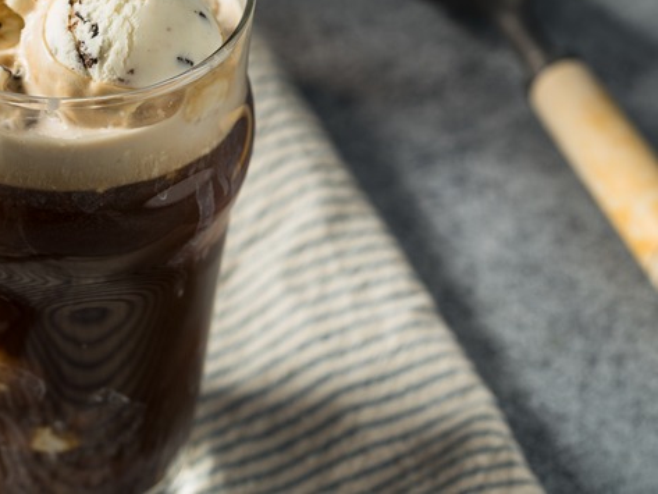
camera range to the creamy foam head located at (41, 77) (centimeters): 46
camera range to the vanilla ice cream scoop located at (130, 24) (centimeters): 46
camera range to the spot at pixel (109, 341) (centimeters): 52
